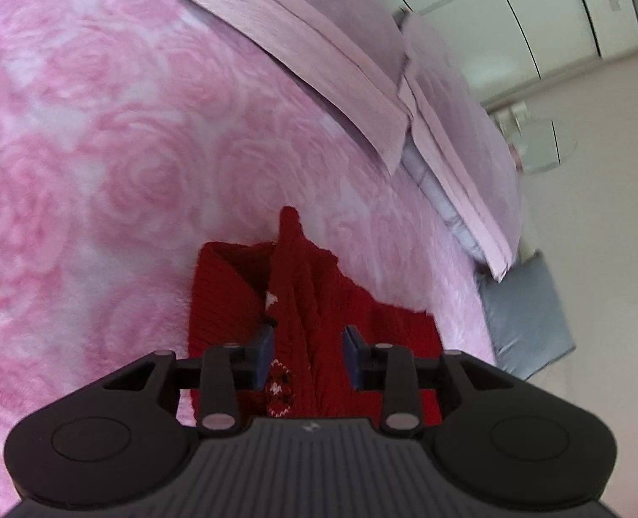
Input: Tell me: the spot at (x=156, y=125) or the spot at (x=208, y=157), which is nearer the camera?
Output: The spot at (x=156, y=125)
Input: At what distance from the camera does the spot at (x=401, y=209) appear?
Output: 0.572 metres
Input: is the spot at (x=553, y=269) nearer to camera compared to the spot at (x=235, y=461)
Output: No
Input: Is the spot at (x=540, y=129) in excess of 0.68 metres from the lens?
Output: Yes
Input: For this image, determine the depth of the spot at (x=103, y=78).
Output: 0.181 metres
